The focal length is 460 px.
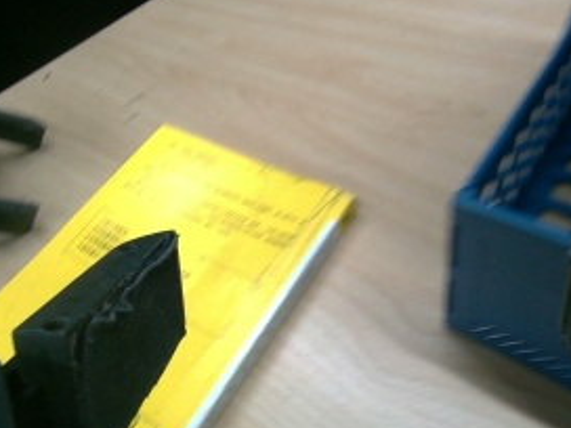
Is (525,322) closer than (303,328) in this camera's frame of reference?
Yes

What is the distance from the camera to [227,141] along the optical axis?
335mm

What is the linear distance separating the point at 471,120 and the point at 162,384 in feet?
0.78

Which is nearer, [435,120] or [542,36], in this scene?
[435,120]

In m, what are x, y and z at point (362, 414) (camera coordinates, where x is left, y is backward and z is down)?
(-0.033, -0.190, 0.086)

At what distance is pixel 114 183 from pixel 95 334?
0.800ft

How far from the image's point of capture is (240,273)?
23.7 cm

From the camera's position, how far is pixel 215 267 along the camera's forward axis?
0.24 meters

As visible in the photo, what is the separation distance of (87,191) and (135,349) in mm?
286

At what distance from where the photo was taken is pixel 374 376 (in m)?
0.20

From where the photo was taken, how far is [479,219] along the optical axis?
0.454 ft

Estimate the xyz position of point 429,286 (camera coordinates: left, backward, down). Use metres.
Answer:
(-0.072, -0.221, 0.036)

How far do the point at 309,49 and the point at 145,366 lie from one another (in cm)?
35.9

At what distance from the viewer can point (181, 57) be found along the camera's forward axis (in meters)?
0.43

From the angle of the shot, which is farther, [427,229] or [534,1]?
[534,1]

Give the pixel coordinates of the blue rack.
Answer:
[561, 244]

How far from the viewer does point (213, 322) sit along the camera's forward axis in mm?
225

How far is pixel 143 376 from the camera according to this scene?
0.251ft
